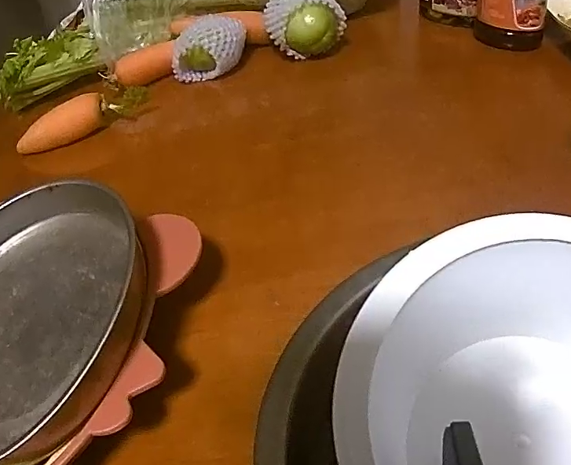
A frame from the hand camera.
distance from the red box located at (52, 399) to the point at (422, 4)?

Not in view.

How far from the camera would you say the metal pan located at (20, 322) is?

0.191 m.

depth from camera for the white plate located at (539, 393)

0.126 m.

